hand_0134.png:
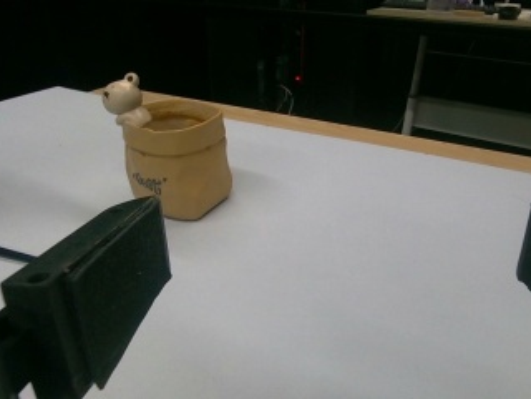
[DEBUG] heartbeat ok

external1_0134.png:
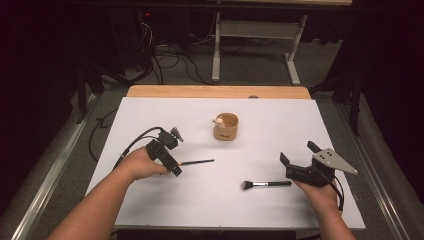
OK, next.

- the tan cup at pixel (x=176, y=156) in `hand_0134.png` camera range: 25.6 cm.
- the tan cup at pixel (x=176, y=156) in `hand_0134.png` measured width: 7.5 cm.
